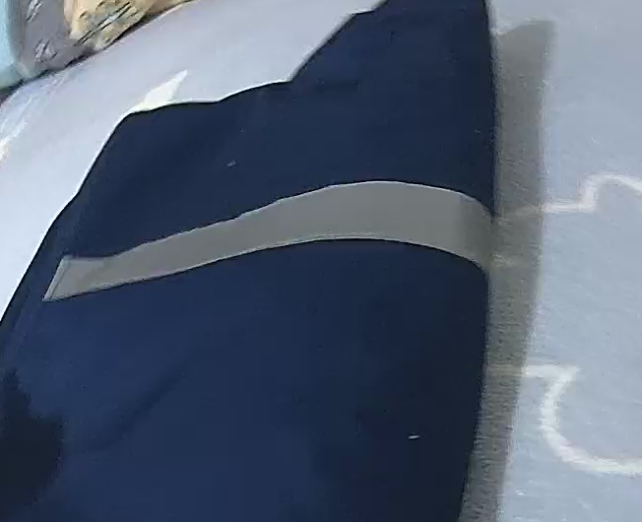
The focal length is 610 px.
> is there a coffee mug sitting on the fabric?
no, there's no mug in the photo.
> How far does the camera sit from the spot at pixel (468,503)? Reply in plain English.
The camera is separated from the spot at pixel (468,503) by 17.7 centimetres.
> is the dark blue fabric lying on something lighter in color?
yes, it's lying on a pale surface.
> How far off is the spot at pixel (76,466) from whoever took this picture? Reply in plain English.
The distance between the lens and the spot at pixel (76,466) is 21.2 centimetres.
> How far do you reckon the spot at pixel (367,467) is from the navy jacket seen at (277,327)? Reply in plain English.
The distance from the spot at pixel (367,467) to the navy jacket seen at (277,327) is 6.2 centimetres.
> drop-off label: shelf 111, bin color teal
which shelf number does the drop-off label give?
shelf 111
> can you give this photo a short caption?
a navy garment with a grey stripe laid out on a pale, patterned cloth.
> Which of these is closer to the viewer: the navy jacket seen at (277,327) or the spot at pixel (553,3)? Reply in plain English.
In the comparison between the navy jacket seen at (277,327) and the spot at pixel (553,3), the closer to the camera is the navy jacket seen at (277,327).
